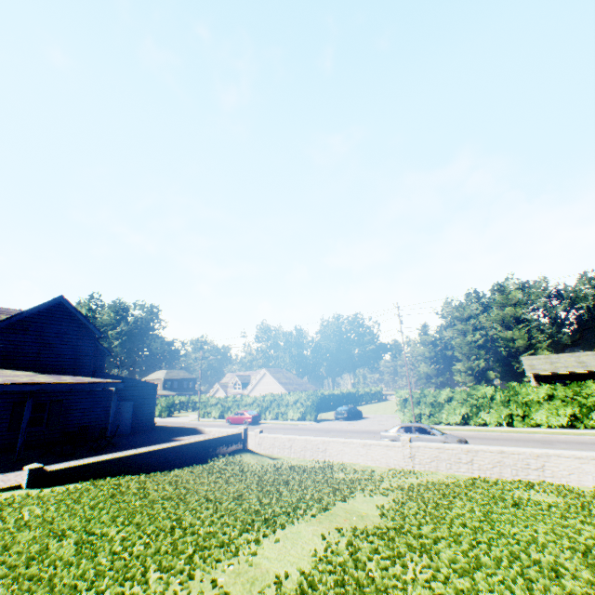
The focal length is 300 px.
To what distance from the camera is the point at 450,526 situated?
22.3 ft

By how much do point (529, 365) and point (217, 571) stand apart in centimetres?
4486

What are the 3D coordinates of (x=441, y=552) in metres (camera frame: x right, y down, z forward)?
(2.62, 4.65, 5.42)

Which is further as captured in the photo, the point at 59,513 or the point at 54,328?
the point at 54,328

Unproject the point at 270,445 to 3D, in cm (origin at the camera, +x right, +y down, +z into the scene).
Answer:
(-180, 976, 1958)

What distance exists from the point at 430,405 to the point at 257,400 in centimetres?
2215

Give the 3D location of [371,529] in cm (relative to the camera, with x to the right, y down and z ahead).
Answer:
(161, 506, 649)

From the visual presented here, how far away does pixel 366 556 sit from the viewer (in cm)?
520

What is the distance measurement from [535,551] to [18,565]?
931 centimetres

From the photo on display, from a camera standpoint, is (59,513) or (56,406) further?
(56,406)

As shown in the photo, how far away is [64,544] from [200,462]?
32.6ft

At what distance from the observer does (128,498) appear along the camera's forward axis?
27.6 ft

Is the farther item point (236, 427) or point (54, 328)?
point (236, 427)

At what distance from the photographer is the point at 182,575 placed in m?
4.75

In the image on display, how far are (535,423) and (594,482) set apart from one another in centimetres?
1991

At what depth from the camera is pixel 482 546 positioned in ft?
19.0

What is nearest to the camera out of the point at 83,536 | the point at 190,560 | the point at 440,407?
the point at 190,560

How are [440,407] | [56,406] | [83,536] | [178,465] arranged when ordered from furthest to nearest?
[440,407], [56,406], [178,465], [83,536]

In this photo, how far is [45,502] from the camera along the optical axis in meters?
8.42

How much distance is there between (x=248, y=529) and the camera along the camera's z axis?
6.21 meters

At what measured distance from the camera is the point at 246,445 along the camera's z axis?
58.7 feet

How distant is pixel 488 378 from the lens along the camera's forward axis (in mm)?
72812

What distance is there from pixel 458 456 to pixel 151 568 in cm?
1329
